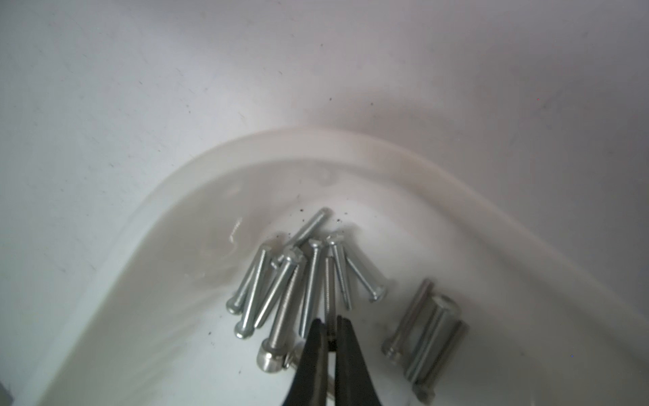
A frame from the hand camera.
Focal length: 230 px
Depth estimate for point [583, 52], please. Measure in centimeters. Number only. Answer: 9.4
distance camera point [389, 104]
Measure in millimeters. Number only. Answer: 104
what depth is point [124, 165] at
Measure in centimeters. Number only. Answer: 12.3
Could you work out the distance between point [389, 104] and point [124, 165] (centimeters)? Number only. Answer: 14.1
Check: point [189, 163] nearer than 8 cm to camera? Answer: no
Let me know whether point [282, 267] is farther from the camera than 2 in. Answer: yes
